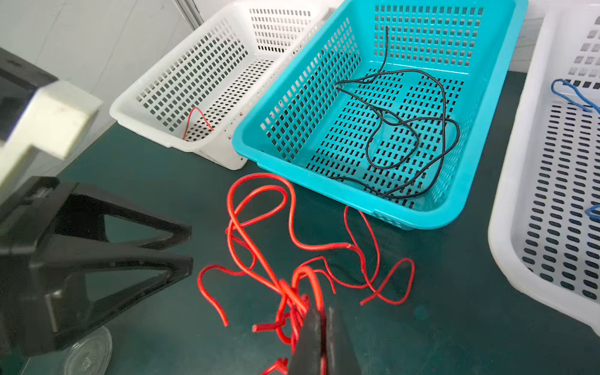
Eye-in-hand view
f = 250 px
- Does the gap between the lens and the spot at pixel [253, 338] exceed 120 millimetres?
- Yes.
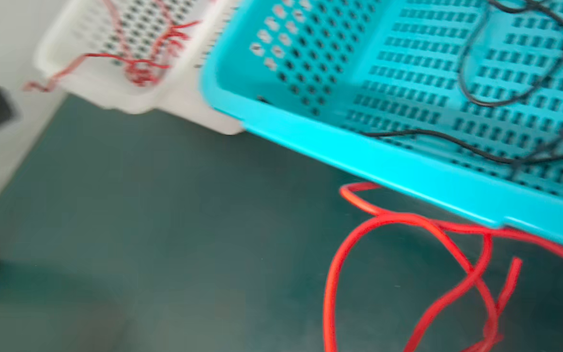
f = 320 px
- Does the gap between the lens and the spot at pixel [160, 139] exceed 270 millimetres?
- Yes.
